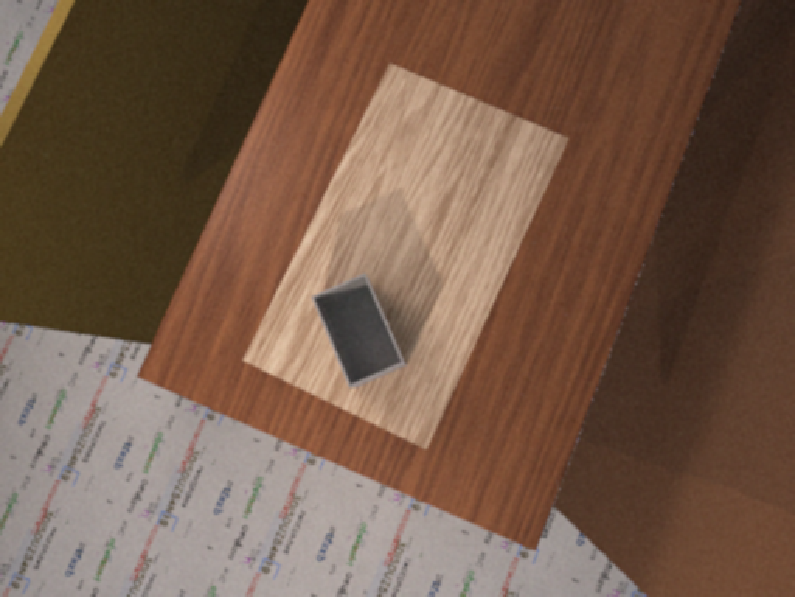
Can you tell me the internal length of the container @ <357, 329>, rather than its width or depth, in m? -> 0.121 m
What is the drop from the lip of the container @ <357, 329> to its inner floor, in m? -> 0.071 m
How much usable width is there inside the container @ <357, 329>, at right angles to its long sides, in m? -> 0.070 m
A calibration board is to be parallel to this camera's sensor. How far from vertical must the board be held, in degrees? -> 82 degrees
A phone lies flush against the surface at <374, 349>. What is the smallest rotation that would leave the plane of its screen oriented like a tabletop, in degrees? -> 0 degrees
